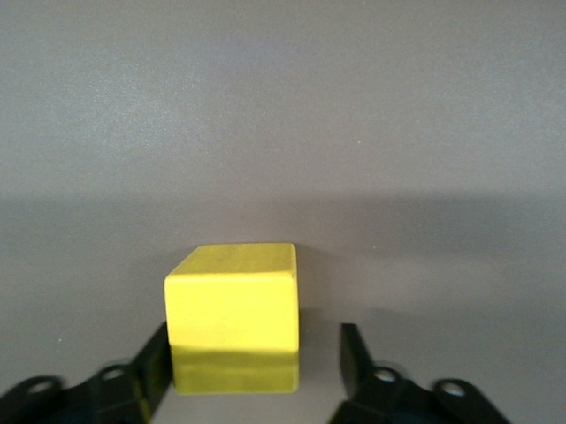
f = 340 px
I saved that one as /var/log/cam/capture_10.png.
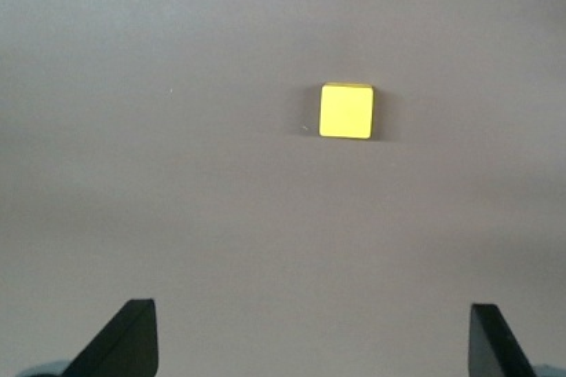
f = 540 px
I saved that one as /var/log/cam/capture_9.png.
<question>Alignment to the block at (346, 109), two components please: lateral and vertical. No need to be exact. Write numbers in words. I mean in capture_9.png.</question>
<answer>one centimetre right, three centimetres up</answer>
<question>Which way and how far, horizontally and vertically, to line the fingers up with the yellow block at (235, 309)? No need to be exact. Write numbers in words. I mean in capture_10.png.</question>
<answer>one centimetre left, three centimetres up</answer>
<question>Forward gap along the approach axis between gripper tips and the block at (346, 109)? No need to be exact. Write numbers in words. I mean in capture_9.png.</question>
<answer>thirty-six centimetres</answer>
